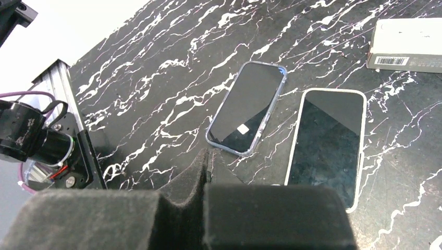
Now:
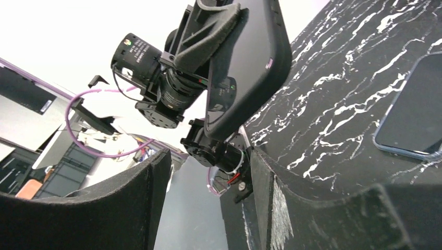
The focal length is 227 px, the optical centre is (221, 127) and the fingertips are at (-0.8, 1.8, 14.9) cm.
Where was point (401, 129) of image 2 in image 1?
[226, 127]
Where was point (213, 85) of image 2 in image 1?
out of view
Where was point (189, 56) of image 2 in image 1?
out of view
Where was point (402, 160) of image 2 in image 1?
[225, 155]
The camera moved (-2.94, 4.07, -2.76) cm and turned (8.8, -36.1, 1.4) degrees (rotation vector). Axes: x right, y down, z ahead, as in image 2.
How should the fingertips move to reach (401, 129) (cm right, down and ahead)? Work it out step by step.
In image 1: (226, 127)
Lens distortion: small
With the camera's turn undone = (226, 127) rotated by (-8.8, 36.1, -1.4) degrees = (397, 166)
Shift in y = 166 − 129 = 37 px
Pixels from centre = 166 − 127 = 39 px
Depth = (focal length × move down − pixels from centre × move ahead) ÷ shift = (227 × 4.07 − 39 × (-2.76)) ÷ 37 = (923.89 − (-107.64)) ÷ 37 = 1031.53 ÷ 37 = 27.9 cm
Right of the camera ≈ 22.5 cm
Down from the camera ≈ 0.3 cm
Offset = (right, down, depth) − fingertips = (22.5, 0.3, 27.9) − (-0.8, 1.8, 14.9) = (23.3, -1.5, 13.0) cm
Would the fingertips close on that exact spot? no
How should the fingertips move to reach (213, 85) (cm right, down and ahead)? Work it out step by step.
In image 1: out of view, so can't triangulate
Estimated depth ≈ 16.3 cm
Right of the camera = (x − centre x) × depth ÷ focal length = (213 − 221) × 16.3 ÷ 227 = -0.6 cm
Down from the camera = (y − centre y) × depth ÷ focal length = (85 − 127) × 16.3 ÷ 227 = -3.0 cm
Offset = (right, down, depth) − fingertips = (-0.6, -3.0, 16.3) − (-0.8, 1.8, 14.9) = (0.2, -4.8, 1.4) cm
Would the fingertips close on that exact spot? no
